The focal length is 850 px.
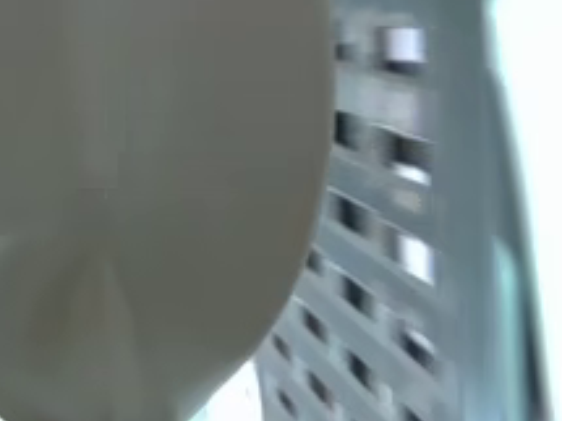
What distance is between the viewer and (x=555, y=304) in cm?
21.0

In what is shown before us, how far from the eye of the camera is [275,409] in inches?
7.95

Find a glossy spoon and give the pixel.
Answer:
(116,100)

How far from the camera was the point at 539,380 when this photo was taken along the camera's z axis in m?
0.219

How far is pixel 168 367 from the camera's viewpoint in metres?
0.088

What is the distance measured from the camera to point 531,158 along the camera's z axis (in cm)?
19.7
